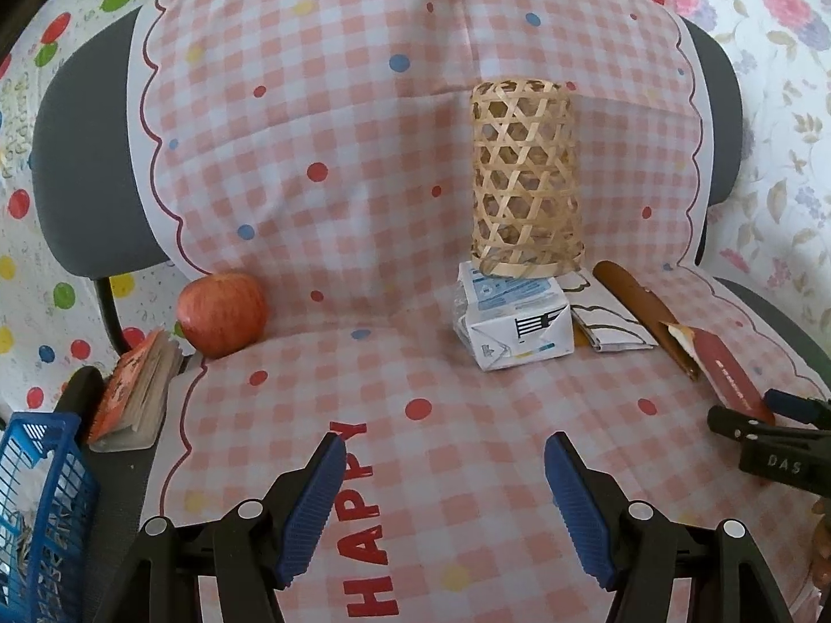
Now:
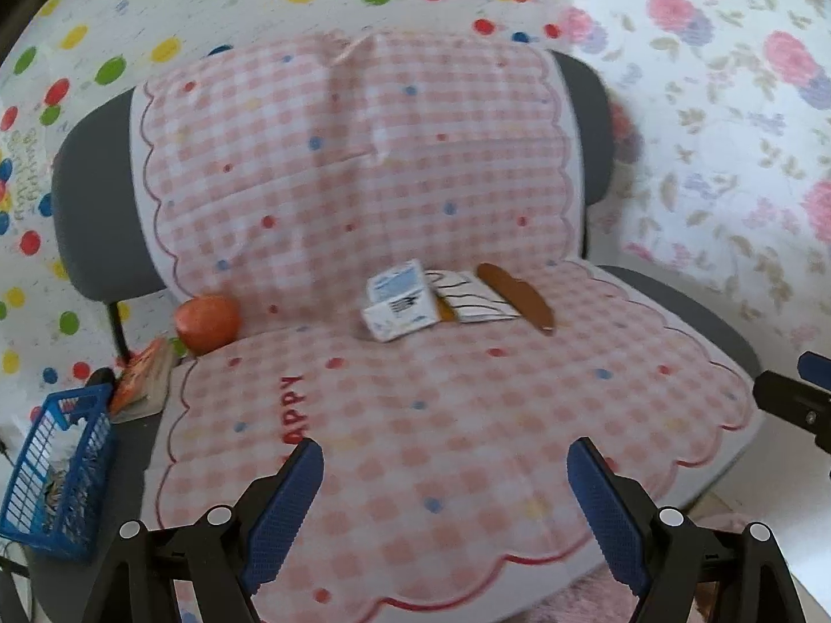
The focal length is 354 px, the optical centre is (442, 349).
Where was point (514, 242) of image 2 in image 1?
[634, 236]
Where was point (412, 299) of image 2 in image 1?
[545, 318]
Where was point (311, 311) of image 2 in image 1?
[371, 304]
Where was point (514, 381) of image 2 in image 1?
[674, 457]
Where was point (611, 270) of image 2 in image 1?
[729, 285]
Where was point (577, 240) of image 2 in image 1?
[696, 244]
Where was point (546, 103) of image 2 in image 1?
[682, 73]
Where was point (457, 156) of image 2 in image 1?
[585, 115]
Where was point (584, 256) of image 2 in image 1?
[698, 263]
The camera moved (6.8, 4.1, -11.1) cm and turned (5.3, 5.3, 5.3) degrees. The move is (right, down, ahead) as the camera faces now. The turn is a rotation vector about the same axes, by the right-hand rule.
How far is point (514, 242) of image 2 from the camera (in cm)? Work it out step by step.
Same point in image 1: (634, 236)
Lens distortion: too large to triangulate
Estimated depth ~ 47.7 cm
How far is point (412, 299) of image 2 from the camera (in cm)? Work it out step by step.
Same point in image 1: (545, 318)
Lens distortion: small
Corrected for the turn = (545, 318) rotated by (-5.3, -5.3, -5.3) degrees = (508, 343)
Shift in x = 508 - 412 = 96 px
Pixels from centre = 508 - 442 = 66 px
Depth = (focal length * move right - pixels from centre * move ahead) / shift = (354 * 6.8 - 66 * (-11.1)) / 96 = (2407.2 - (-732.6)) / 96 = 3139.8 / 96 = 32.7 cm
